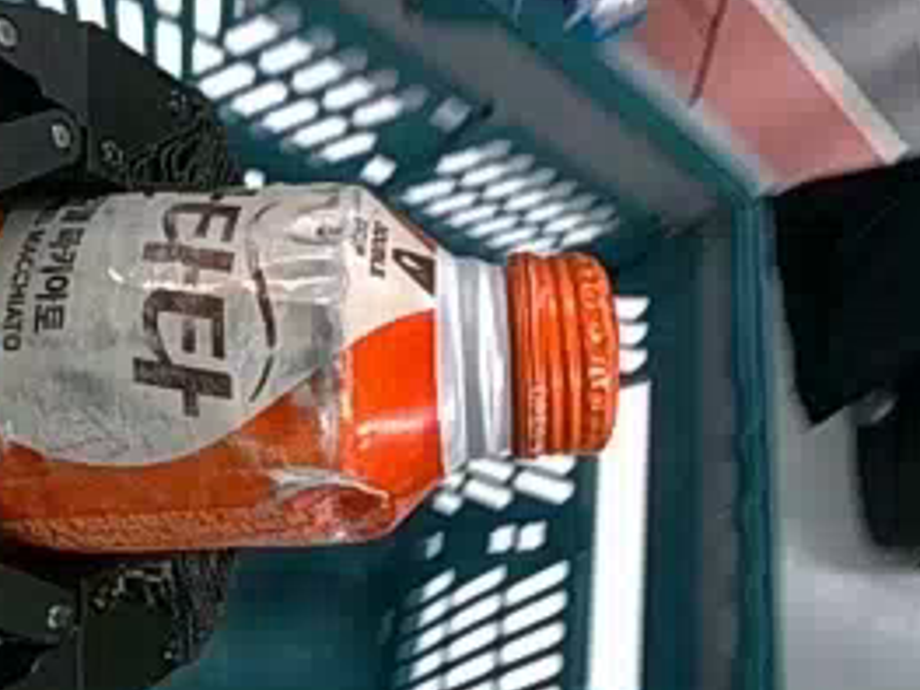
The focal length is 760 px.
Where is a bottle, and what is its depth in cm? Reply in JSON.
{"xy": [204, 369], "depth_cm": 12.1}
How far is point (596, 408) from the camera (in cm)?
14.1
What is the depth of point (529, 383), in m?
0.138
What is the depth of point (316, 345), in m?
0.119
